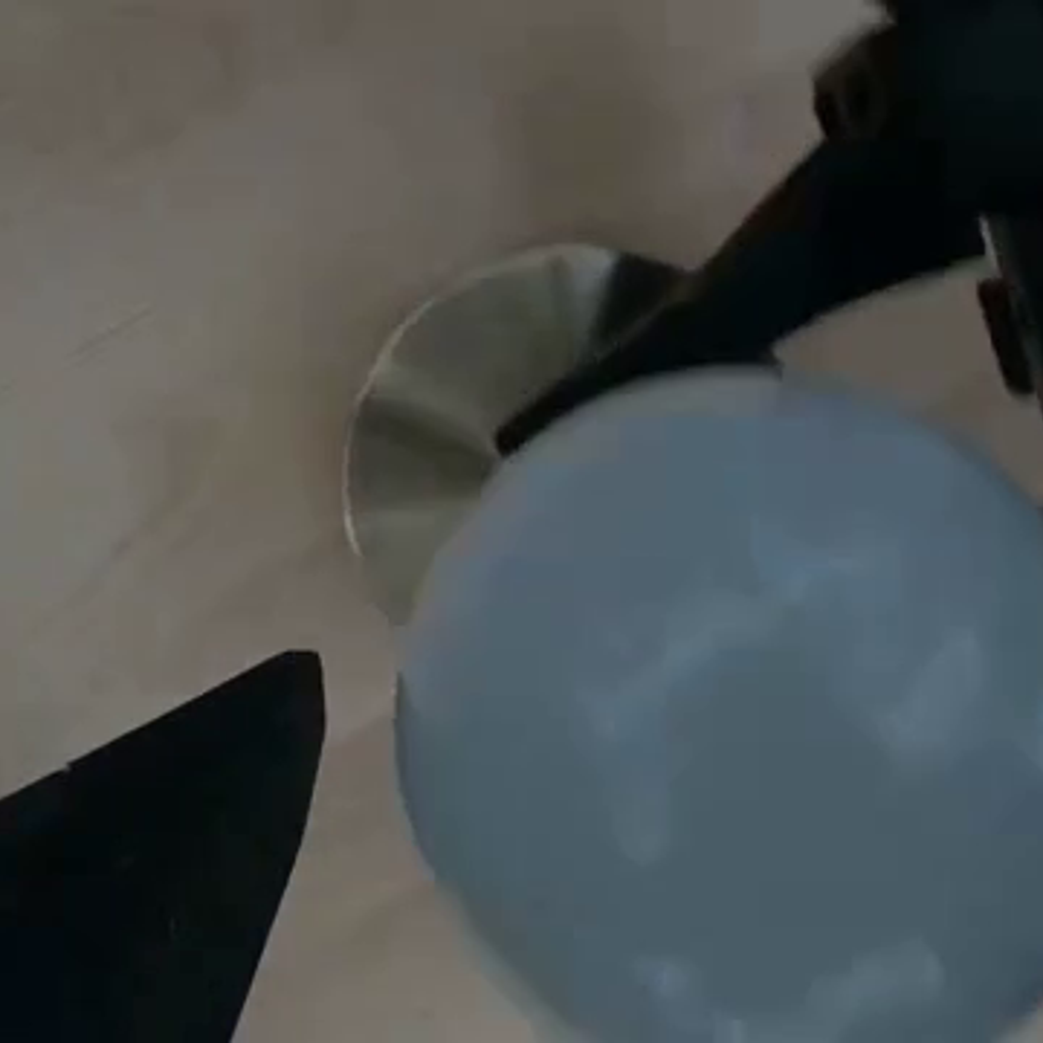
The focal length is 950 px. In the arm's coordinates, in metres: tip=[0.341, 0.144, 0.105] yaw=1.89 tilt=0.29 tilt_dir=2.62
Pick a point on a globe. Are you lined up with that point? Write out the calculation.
Globe: at (763, 722)
Spot straight below the gripper: (628, 686)
Offset right in the picture: about -0.002 m
Offset up in the picture: about 0.010 m (as if seen from straight overhead; perspective puts the point's pixel below the landing spot)
Picture right, in the arm's axes = (cos(yaw), sin(yaw)) = (cos(1.89), sin(1.89)) = (-0.314, 0.949)
Picture up, in the arm's axes = (-sin(yaw), cos(yaw)) = (-0.949, -0.314)
Move = offset right * picture right + offset up * picture up = -0.002 * (-0.314, 0.949) + 0.010 * (-0.949, -0.314) = (-0.009, -0.005) m
New position = tip + move = (0.341, 0.144) + (-0.009, -0.005) = (0.332, 0.139) m
Distance to move = sqrt((-0.009)^2 + (-0.005)^2) = 0.010 m
Lined up (within 0.02 m)? 0.010 < 0.02, so yes
